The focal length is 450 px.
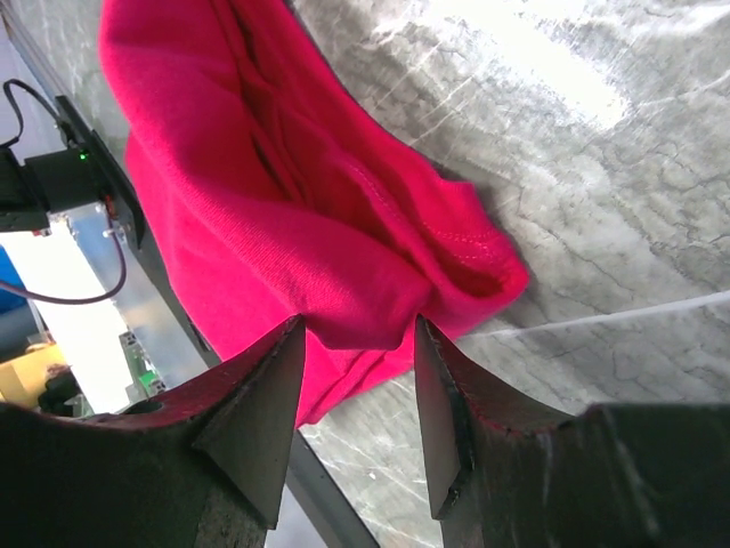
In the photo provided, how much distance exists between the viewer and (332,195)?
0.18 m

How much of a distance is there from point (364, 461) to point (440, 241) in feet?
0.67

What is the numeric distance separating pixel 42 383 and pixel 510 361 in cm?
266.1

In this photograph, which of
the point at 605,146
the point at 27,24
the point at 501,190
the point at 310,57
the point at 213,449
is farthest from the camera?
the point at 27,24

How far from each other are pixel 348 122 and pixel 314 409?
166 mm

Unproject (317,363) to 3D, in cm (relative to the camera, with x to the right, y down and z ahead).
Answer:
(-3.0, 4.8, 23.5)

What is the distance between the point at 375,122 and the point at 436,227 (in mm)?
48

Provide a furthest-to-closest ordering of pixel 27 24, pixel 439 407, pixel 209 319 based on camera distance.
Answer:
pixel 27 24
pixel 209 319
pixel 439 407

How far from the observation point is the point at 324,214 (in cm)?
18.3

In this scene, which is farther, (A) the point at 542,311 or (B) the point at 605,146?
(A) the point at 542,311

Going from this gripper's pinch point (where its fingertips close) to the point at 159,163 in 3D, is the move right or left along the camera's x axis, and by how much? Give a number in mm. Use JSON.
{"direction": "left", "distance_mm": 65}

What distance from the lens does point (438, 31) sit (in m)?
0.13

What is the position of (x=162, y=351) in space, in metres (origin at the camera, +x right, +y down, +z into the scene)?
(-0.331, 0.124, 0.698)

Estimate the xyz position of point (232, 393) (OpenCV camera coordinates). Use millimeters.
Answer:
(-27, 23, 84)

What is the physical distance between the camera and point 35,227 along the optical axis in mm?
465

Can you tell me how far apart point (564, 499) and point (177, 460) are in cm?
4.5

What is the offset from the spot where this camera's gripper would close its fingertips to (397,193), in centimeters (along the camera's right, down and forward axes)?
(1.4, -4.6, 0.9)

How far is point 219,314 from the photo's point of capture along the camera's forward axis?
0.26 metres

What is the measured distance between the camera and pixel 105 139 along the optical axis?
0.46m

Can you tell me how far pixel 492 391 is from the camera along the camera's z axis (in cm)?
8.6

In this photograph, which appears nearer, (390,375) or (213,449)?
(213,449)

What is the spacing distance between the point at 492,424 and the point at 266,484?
59mm

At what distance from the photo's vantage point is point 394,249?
0.511ft

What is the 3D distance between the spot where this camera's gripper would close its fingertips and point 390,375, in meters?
0.08

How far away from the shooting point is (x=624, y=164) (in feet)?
0.36

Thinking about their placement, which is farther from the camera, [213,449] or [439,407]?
[439,407]

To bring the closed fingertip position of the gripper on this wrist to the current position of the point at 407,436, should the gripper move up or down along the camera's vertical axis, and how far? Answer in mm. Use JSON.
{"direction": "down", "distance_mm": 71}
